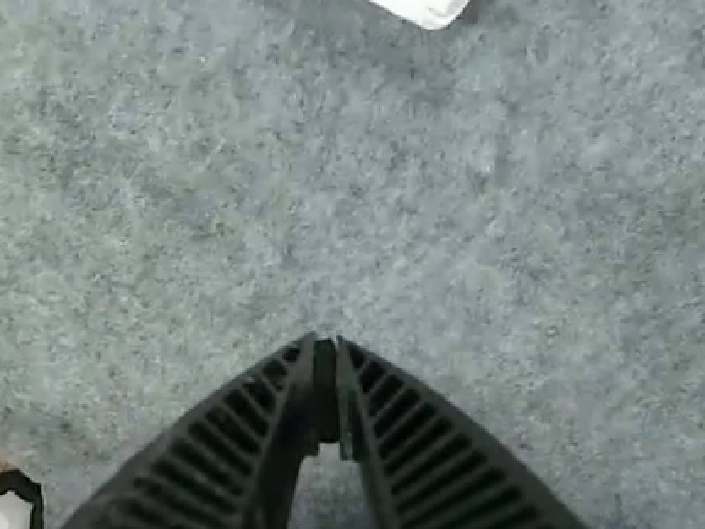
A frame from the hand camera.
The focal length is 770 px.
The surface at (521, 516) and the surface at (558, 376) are 16.8 cm apart.
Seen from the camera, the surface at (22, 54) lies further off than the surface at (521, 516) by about 11.6 cm.
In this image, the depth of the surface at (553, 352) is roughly 24.9 cm.
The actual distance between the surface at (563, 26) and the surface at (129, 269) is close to 14.3 cm.
